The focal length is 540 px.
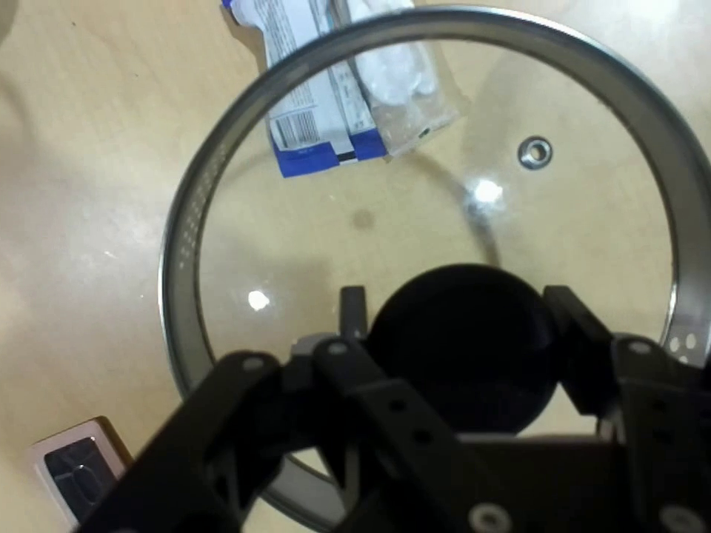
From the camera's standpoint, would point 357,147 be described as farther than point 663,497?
Yes

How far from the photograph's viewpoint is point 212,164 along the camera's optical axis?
217mm

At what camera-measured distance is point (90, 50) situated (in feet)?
1.219

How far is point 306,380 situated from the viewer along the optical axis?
119 mm

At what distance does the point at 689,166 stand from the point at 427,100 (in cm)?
18.0

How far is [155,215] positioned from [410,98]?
0.200 meters

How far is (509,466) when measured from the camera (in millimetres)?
90

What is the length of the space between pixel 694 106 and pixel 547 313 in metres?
0.263

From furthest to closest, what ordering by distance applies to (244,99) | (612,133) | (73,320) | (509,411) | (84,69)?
(73,320)
(84,69)
(612,133)
(244,99)
(509,411)

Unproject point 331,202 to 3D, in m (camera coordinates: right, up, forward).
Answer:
(-0.017, 0.044, 0.375)

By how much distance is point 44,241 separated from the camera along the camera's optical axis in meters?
0.413

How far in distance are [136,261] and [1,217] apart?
11.0 centimetres

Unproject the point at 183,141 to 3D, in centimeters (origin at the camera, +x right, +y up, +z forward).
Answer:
(-11.9, 8.7, 37.8)

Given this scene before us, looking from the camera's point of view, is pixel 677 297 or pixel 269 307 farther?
pixel 269 307

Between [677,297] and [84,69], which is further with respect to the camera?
[84,69]

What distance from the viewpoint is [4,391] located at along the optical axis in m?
0.453

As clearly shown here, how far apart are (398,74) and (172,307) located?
0.201 m

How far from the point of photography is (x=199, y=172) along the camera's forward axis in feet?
0.707

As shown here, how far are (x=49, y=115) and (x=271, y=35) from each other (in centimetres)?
18.0

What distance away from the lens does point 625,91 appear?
193mm

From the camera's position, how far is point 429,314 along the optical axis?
0.468 ft

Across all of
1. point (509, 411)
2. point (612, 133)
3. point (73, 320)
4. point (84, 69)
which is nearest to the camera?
point (509, 411)

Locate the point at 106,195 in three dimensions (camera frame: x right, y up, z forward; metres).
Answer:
(-0.181, 0.052, 0.396)
